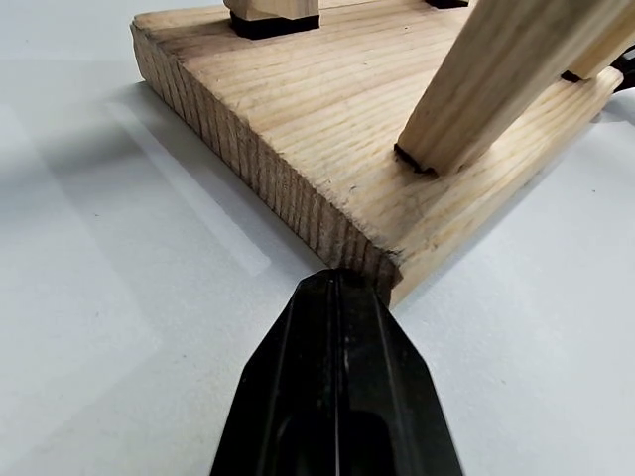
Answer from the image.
> Tell me how far into the scene the spot at (358,99) sits, measured from the camera.
(A) 522 mm
(B) 113 mm
(C) 243 mm
(D) 1121 mm
(B)
> Tell me how far into the scene the spot at (180,334) sits, measured from the camera.
(A) 85 mm
(B) 58 mm
(C) 40 mm
(A)
> Tell me how far into the scene the spot at (98,233) sits, measured from the camera.
(A) 96 mm
(B) 52 mm
(A)
> Tell me how far into the scene the spot at (568,85) sits, measured from the camera.
(A) 161 mm
(B) 93 mm
(A)
> Tell me how far into the scene the spot at (36,415) sits, measured from the camera.
(A) 39 mm
(B) 70 mm
(C) 126 mm
(B)
> Tell me how far into the scene the spot at (195,392) sits, measured from the camera.
(A) 36 mm
(B) 172 mm
(C) 16 mm
(D) 79 mm
(D)
